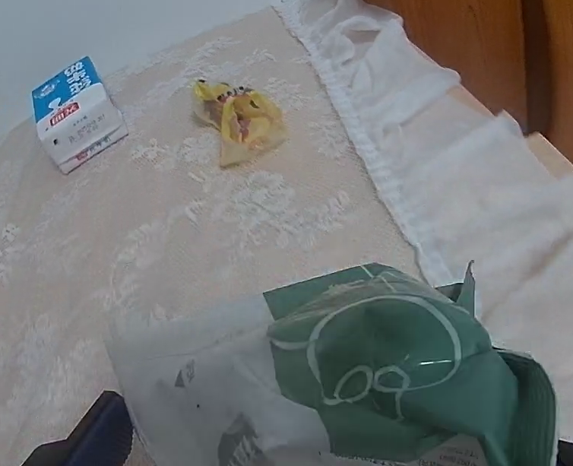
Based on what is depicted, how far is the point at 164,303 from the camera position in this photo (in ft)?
0.800

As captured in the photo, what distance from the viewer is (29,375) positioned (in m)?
0.237

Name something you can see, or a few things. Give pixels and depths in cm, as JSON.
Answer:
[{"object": "small yellow wrapper", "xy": [240, 122], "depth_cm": 29.2}, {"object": "blue milk carton", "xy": [77, 114], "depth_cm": 32.1}]

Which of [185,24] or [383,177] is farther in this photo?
[185,24]

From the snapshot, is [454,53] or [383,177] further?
[454,53]

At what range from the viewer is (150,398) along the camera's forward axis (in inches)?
3.66

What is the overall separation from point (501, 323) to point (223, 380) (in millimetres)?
142

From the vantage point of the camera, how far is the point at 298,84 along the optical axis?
1.113 feet

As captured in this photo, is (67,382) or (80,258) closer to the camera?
(67,382)

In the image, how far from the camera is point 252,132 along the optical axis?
0.290 metres

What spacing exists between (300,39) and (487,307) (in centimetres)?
28.2

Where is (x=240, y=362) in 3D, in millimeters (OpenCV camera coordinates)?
(-9, 24, 85)

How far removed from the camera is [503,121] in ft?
0.815

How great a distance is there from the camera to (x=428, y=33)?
1.203 feet

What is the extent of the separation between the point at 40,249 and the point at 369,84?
0.842ft

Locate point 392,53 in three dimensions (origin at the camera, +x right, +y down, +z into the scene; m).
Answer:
(0.076, -0.132, 0.320)

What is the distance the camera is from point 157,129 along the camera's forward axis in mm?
349
